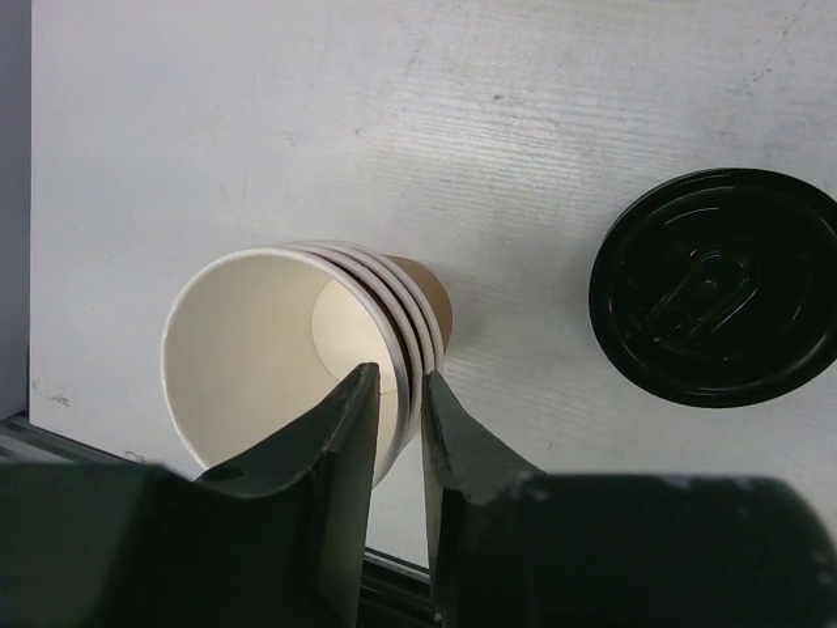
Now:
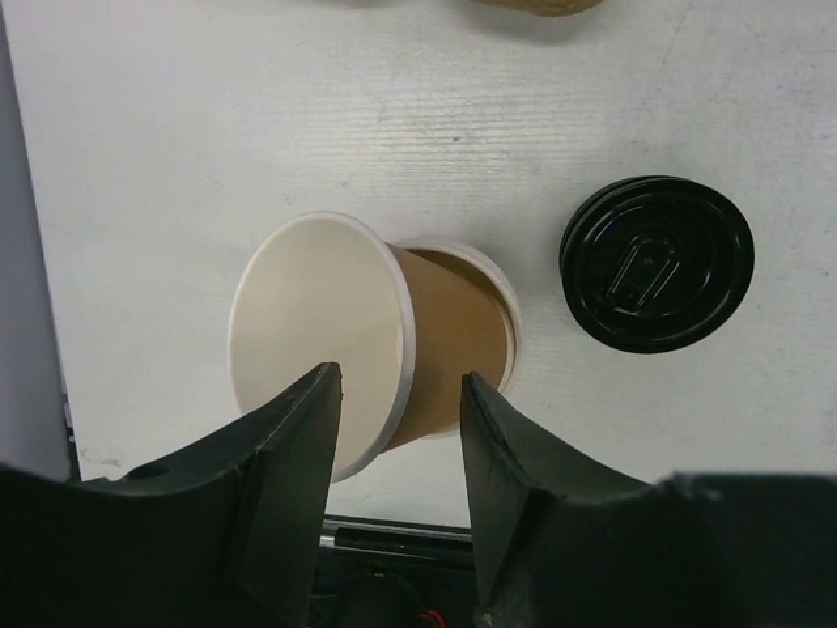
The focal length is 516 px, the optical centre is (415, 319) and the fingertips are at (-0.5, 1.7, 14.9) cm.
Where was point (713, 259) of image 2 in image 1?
[806, 292]
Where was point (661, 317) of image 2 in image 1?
[716, 360]
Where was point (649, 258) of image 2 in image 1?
[713, 279]
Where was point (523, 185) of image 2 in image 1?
[570, 166]
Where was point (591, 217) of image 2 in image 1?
[642, 207]
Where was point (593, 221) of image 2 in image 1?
[641, 215]
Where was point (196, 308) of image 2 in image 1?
[172, 246]
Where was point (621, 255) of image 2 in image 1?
[675, 270]
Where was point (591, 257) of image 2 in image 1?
[634, 265]
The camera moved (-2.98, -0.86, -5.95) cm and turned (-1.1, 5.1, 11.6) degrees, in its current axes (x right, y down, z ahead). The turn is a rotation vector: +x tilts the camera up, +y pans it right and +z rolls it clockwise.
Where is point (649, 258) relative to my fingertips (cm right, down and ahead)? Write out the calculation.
Match in image 1: (713, 279)
Lens distortion: small
Corrected for the turn = (713, 279) rotated by (1.1, -5.1, -11.6) degrees = (641, 219)
Shift in y = 219 - 258 = -39 px
Pixels from centre = 219 - 319 = -100 px
Depth = (focal length × move down - pixels from centre × move ahead) / shift = (516 × (-0.86) - (-100) × (-5.95)) / (-39) = (-443.76 - 595) / (-39) = -1038.76 / (-39) = 26.6 cm
Right of the camera = (x - centre x) × depth / focal length = (649 - 415) × 26.6 / 516 = 12.1 cm
Down from the camera = (y - centre y) × depth / focal length = (258 - 319) × 26.6 / 516 = -3.1 cm
From the fingertips = (right, down, depth) - fingertips = (12.1, -3.1, 26.6) - (-0.5, 1.7, 14.9) = (12.6, -4.8, 11.7) cm
Would closing now pinch that exact spot? no
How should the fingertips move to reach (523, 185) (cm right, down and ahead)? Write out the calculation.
Match in image 1: (570, 166)
Lens distortion: small
Corrected for the turn = (570, 166) rotated by (1.1, -5.1, -11.6) degrees = (488, 135)
Shift in y = 135 - 185 = -50 px
Pixels from centre = 135 - 319 = -184 px
Depth = (focal length × move down - pixels from centre × move ahead) / shift = (516 × (-0.86) - (-184) × (-5.95)) / (-50) = (-443.76 - 1094.8) / (-50) = -1538.56 / (-50) = 30.8 cm
Right of the camera = (x - centre x) × depth / focal length = (523 - 415) × 30.8 / 516 = 6.4 cm
Down from the camera = (y - centre y) × depth / focal length = (185 - 319) × 30.8 / 516 = -8.0 cm
From the fingertips = (right, down, depth) - fingertips = (6.4, -8.0, 30.8) - (-0.5, 1.7, 14.9) = (6.9, -9.7, 15.9) cm
Would closing now pinch that exact spot? no
